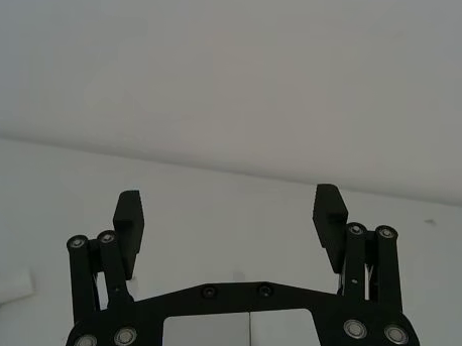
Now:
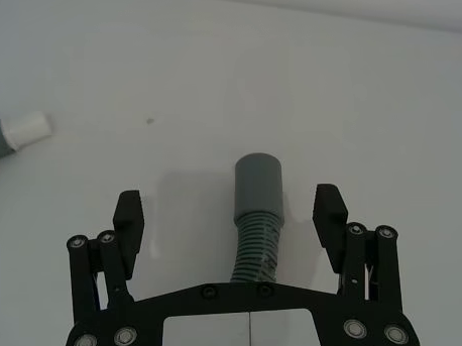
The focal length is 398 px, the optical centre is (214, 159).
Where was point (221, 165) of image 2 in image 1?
hidden
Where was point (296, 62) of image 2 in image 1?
[260, 225]
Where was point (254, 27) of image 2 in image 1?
[223, 194]
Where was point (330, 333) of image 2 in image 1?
on the gripper
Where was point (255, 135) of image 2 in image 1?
hidden
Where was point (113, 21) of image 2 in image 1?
[97, 185]
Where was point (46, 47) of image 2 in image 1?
[34, 206]
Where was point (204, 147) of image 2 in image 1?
hidden
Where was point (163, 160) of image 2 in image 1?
hidden
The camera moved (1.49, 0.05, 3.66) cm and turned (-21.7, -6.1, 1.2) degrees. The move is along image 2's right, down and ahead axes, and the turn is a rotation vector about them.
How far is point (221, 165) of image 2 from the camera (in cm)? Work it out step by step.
In image 1: hidden, so can't triangulate
Depth ≈ 26.8 cm
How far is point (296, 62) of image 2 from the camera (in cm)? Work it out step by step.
In image 1: (260, 225)
Lens distortion: small
With the camera's turn undone = (260, 225) rotated by (21.7, 6.1, -1.2) degrees = (305, 71)
Parallax in x = 305 - 296 = 9 px, too small to triangulate
Depth ≈ 32.7 cm
